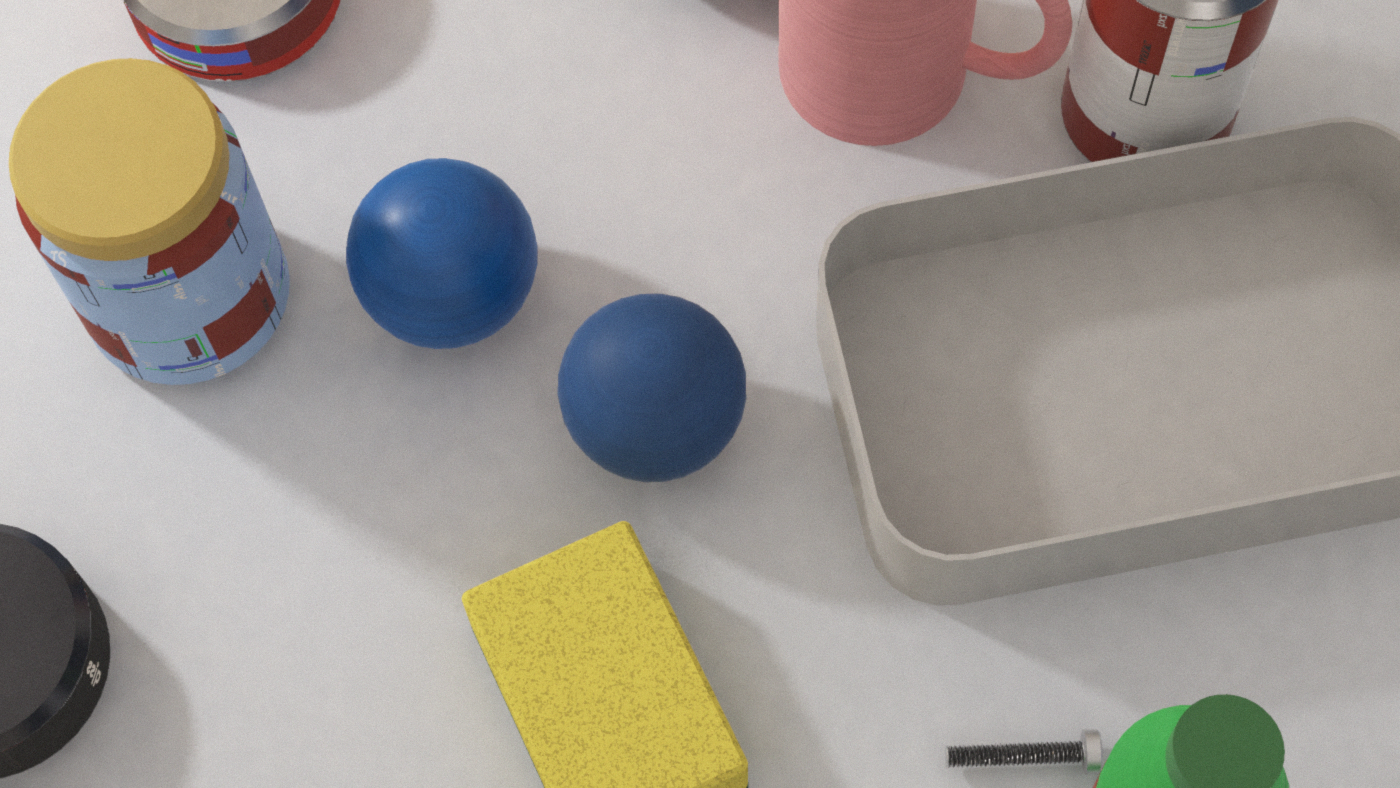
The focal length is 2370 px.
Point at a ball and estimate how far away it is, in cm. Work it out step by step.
Position in the image: (652, 387)
Opposite edges: (558, 387), (745, 387)
Apparent span = 745 - 558 = 187 px
Actual span ~ 6.5 cm
Distance from the camera = focal length * actual span / apparent span = 2370 * 6.5 / 187 = 82.4 cm
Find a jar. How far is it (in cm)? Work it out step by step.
Position in the image: (149, 220)
Opposite edges: (55, 278), (247, 163)
Apparent span = sqrt((247 - 55)**2 + (278 - 163)**2) = 224 px
Actual span ~ 7.5 cm
Distance from the camera = focal length * actual span / apparent span = 2370 * 7.5 / 224 = 79.4 cm
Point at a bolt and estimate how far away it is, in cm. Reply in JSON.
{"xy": [1032, 753], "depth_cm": 80.5}
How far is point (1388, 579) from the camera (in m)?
0.837
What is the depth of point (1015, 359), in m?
0.871
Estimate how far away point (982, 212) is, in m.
0.868
